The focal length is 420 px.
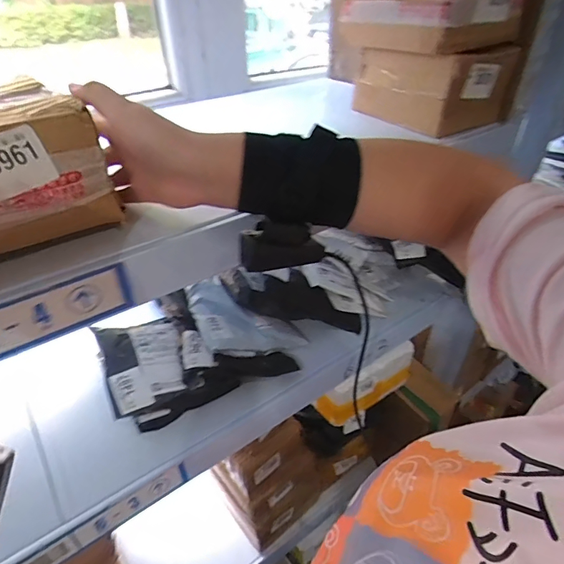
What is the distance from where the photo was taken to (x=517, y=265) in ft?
0.96

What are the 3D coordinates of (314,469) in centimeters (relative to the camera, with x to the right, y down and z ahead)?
(6.9, 39.9, 88.9)

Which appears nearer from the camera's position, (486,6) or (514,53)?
(486,6)

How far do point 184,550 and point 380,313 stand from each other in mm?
657

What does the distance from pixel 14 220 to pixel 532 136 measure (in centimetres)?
69.3

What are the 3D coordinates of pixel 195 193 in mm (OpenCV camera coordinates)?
(-69, -70, 333)

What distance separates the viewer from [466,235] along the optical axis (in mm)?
348

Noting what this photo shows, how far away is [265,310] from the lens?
0.67 meters

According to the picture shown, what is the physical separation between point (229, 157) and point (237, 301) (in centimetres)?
36.2

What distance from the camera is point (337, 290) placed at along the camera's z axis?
0.69m

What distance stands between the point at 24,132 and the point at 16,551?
0.42 meters

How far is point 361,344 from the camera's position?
2.176ft

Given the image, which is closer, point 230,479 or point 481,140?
point 481,140

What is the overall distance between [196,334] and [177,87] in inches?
21.86

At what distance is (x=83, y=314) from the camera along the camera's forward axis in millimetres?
338

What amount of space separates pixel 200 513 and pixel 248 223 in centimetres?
79.4

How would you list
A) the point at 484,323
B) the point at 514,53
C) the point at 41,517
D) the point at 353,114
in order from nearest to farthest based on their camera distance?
the point at 484,323 < the point at 41,517 < the point at 514,53 < the point at 353,114

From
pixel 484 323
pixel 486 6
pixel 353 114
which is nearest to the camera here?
pixel 484 323

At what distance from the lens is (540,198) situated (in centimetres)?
31.0

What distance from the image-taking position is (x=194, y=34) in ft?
2.62

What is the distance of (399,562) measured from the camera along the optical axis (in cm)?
24.2

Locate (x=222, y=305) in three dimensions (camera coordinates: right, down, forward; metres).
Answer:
(-0.094, 0.036, 0.654)
